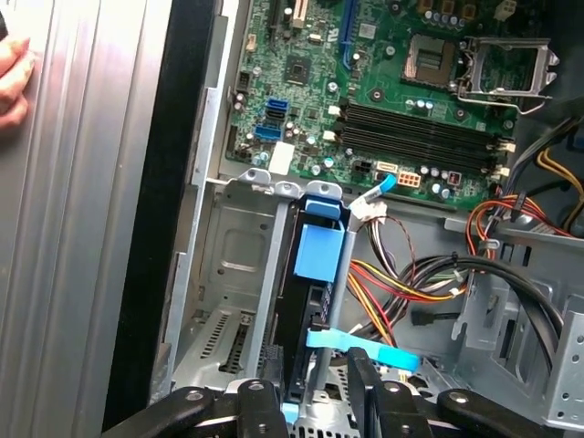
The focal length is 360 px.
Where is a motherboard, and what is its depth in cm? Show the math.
Location: (356, 91)
Endpoints: (232, 104), (542, 104)
Size in pixels = 542 - 232 = 310 px
Real size ~ 25.7 cm
Depth = focal length * real size / size in pixels = 360 * 25.7 / 310 = 29.8 cm
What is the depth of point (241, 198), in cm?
33.4
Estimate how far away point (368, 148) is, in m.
0.315
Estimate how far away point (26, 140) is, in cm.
33.2
